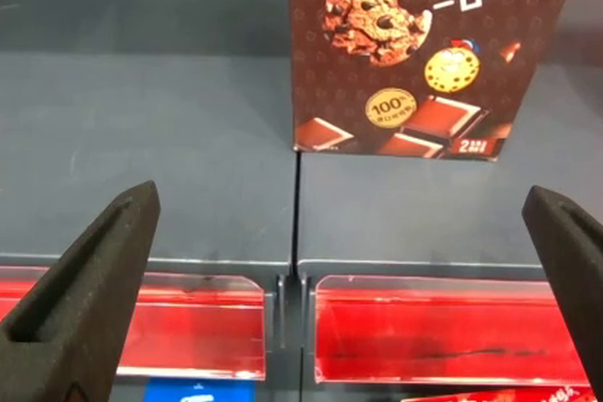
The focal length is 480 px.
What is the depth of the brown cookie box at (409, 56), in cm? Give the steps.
Actual size ≈ 9.3 cm
Endpoints: (292, 56), (541, 56)
Apparent size = 541 - 292 = 249 px
Depth = focal length × actual size / apparent size = 480 × 9.3 / 249 = 17.9 cm
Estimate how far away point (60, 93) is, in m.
0.242
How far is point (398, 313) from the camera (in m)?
0.177
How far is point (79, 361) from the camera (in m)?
0.078
